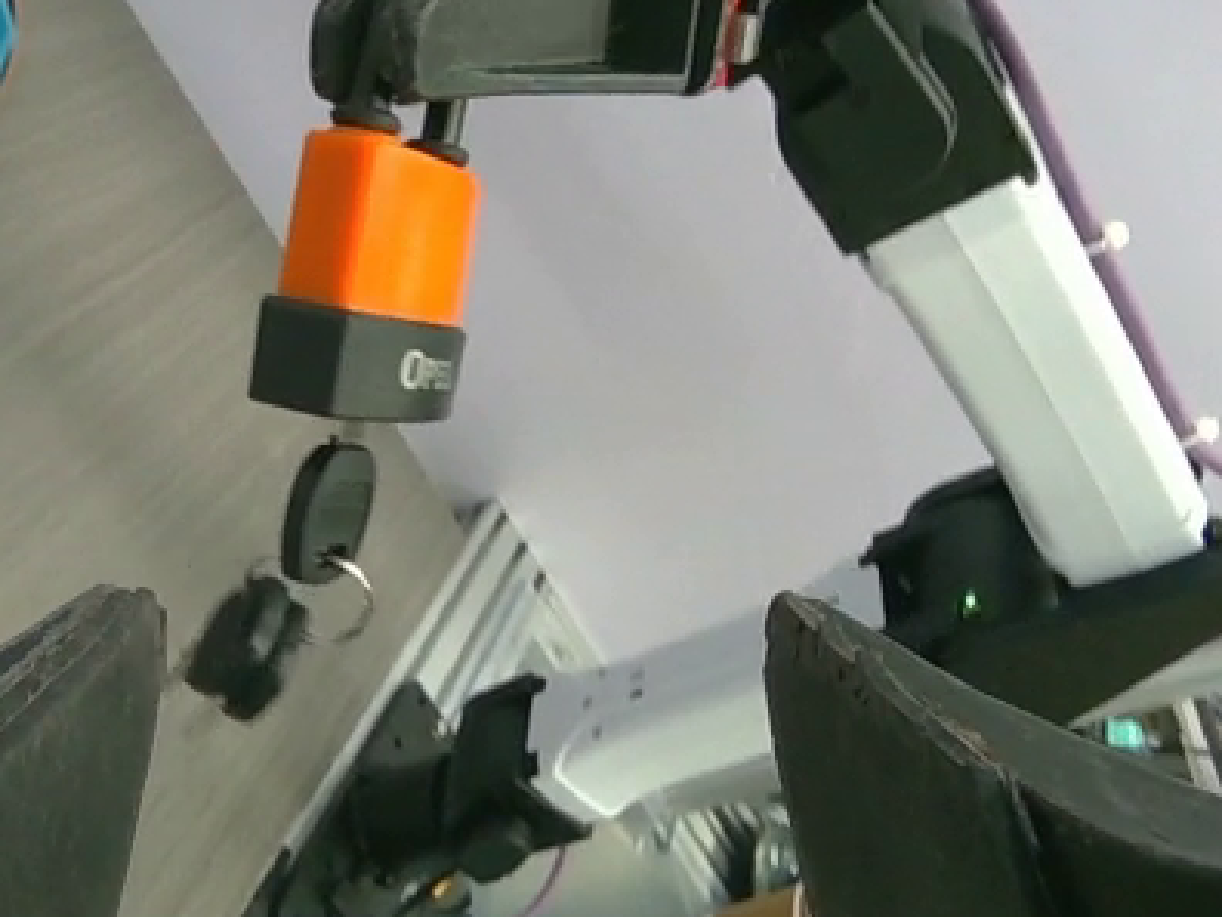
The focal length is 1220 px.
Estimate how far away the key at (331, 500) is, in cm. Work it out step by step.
Physical size ≈ 2.4 cm
Endpoints: (309, 580), (348, 444)
Size in pixels = √((348 − 309)² + (580 − 444)²) = 141 px
Distance = focal length × physical size / size in pixels = 1220 × 2.4 / 141 = 20.8 cm
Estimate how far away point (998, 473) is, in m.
0.472
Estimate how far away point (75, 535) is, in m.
0.601
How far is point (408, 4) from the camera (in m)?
0.171
